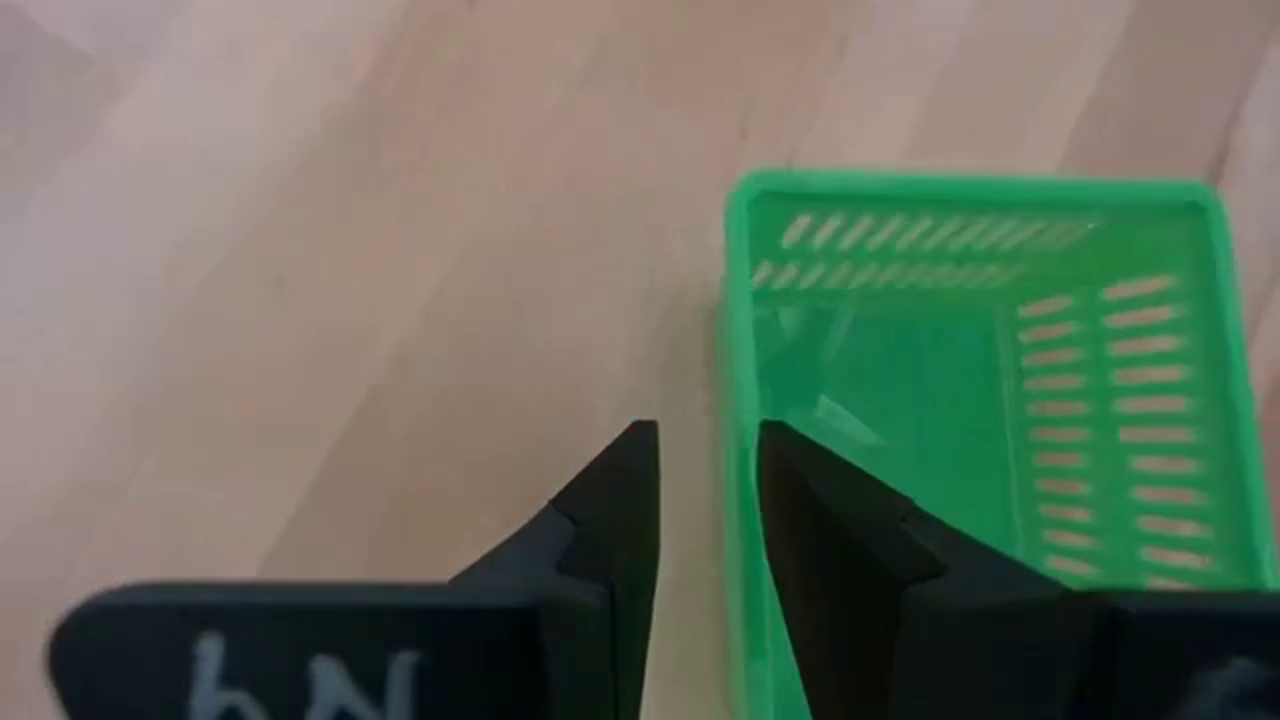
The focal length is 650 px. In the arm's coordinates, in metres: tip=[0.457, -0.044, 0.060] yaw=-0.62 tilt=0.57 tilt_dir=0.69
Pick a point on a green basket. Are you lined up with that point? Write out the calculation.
Green basket: at (981, 323)
Where the gripper would land: (639, 472)
Gap right in the picture ≈ 0.100 m
Gap up in the picture ≈ 0.043 m
Picture right, in the arm's axes = (cos(yaw), sin(yaw)) = (cos(-0.62), sin(-0.62)) = (0.814, -0.581)
Picture up, in the arm's axes = (-sin(yaw), cos(yaw)) = (0.581, 0.814)
Move = gap right × picture right + gap up × picture up = 0.100 × (0.814, -0.581) + 0.043 × (0.581, 0.814) = (0.106, -0.023) m
New position = tip + move = (0.457, -0.044) + (0.106, -0.023) = (0.563, -0.067) m
Length of the move = √(0.106² + (-0.023)²) = 0.108 m
Lined up (within 0.02 m)? 0.108 ≥ 0.02, so no
